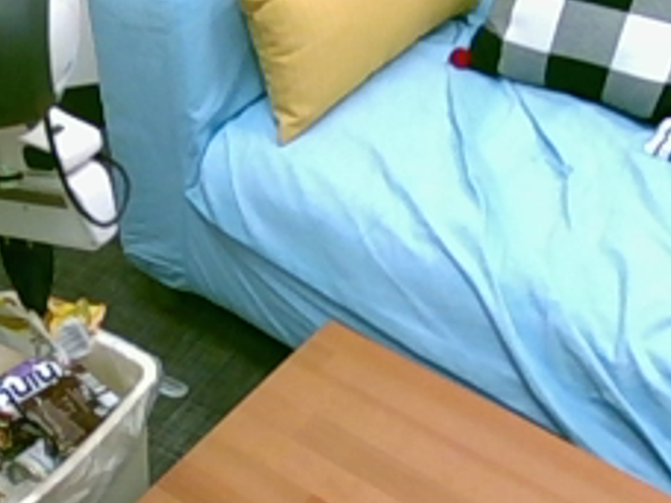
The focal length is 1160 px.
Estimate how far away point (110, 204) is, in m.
1.07
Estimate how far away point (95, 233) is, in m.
1.05
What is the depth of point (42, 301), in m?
1.15
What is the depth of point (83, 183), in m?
1.04
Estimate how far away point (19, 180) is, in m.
1.06
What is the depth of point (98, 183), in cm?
105.1
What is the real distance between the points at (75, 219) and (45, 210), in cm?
3.3
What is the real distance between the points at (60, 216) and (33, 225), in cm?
3.5
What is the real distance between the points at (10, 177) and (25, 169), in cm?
3.2
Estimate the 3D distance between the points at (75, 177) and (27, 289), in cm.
15.6
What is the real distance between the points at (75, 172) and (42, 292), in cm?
15.8
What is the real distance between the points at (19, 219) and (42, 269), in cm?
6.0
